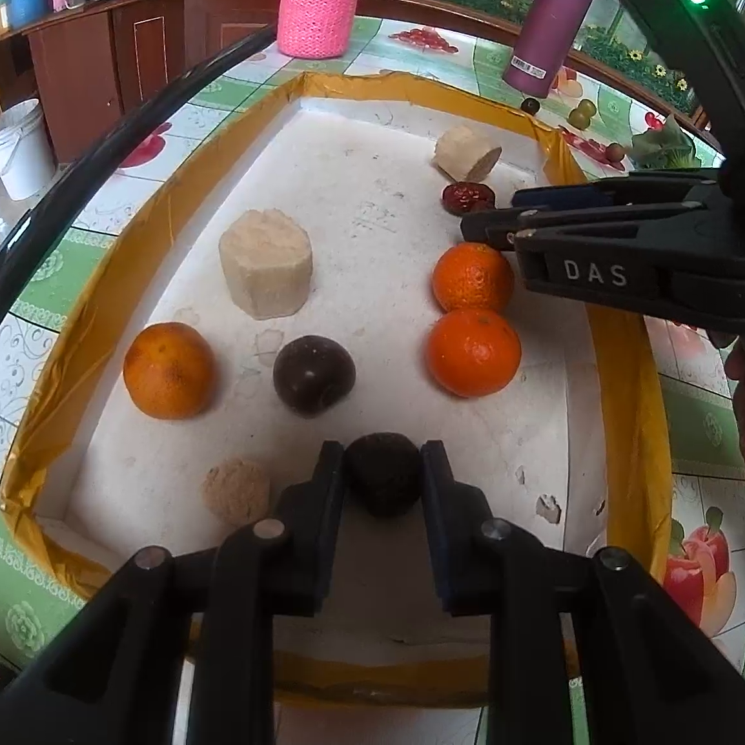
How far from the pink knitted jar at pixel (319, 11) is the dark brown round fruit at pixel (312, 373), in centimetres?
Around 35.7 cm.
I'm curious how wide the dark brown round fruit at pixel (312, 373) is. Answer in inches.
Something like 1.1 in.
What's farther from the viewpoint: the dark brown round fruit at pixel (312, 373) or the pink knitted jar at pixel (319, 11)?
My answer is the pink knitted jar.
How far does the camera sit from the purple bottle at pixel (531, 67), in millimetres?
The depth is 354 mm.
